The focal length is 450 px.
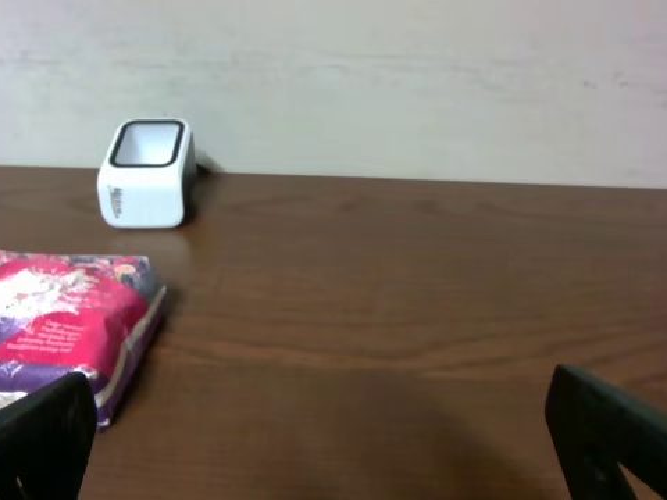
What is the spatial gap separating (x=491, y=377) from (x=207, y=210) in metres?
0.350

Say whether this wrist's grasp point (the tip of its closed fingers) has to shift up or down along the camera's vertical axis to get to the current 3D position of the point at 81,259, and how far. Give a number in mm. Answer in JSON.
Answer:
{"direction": "up", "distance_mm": 28}

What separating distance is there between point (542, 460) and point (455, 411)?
5.3 cm

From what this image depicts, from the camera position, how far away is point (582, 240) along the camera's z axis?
477mm

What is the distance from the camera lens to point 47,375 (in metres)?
0.239

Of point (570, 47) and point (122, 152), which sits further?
point (570, 47)

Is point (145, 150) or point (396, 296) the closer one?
point (396, 296)

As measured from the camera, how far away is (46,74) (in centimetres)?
54.7

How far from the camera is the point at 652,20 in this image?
503 millimetres

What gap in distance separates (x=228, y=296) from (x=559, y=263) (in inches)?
12.25

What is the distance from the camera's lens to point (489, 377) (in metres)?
0.314

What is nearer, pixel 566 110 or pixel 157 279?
pixel 157 279

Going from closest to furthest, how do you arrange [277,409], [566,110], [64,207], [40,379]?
[40,379], [277,409], [64,207], [566,110]

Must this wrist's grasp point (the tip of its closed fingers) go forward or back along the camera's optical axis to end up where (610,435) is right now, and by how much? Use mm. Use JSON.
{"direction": "back", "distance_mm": 18}

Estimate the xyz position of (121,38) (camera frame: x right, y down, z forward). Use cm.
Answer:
(-25.3, -25.3, 52.3)

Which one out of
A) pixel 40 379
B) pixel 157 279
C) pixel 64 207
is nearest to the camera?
pixel 40 379

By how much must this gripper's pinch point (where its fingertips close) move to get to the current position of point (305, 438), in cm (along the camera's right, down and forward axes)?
(-1.3, 7.8, 17.3)

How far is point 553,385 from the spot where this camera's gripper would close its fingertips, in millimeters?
51

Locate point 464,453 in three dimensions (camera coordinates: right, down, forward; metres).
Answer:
(0.075, 0.118, 0.263)

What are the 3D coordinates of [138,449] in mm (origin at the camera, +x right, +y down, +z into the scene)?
(-114, 117, 258)

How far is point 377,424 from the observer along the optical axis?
279 mm

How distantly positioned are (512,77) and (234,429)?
1.608 ft

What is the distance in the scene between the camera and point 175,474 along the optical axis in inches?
9.67

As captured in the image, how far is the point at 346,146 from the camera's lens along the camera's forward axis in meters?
0.585

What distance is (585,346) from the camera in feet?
1.124

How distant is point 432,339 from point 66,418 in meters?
0.295

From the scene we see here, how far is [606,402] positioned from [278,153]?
55.0 centimetres
